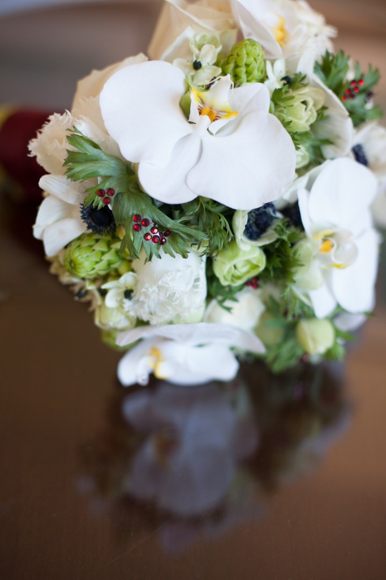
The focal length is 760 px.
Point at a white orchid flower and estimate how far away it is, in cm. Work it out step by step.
Location: (197, 139)
Edges: (100, 96), (293, 175)
Apparent size = sqrt((293 - 100)**2 + (175 - 96)**2) = 209 px
True size ~ 10.7 cm
Depth = focal length * true size / apparent size = 760 * 10.7 / 209 = 38.9 cm
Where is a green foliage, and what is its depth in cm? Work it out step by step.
Location: (128, 199)
Edges: (68, 140), (187, 254)
Apparent size = sqrt((187 - 68)**2 + (254 - 140)**2) = 165 px
True size ~ 8.4 cm
Depth = focal length * true size / apparent size = 760 * 8.4 / 165 = 38.7 cm
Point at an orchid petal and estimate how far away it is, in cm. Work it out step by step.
Location: (248, 163)
Edges: (196, 192), (290, 139)
Apparent size = sqrt((290 - 196)**2 + (192 - 139)**2) = 108 px
True size ~ 5.5 cm
Depth = focal length * true size / apparent size = 760 * 5.5 / 108 = 38.7 cm
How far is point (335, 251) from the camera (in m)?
0.43
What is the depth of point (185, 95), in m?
0.40
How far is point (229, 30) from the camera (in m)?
0.42
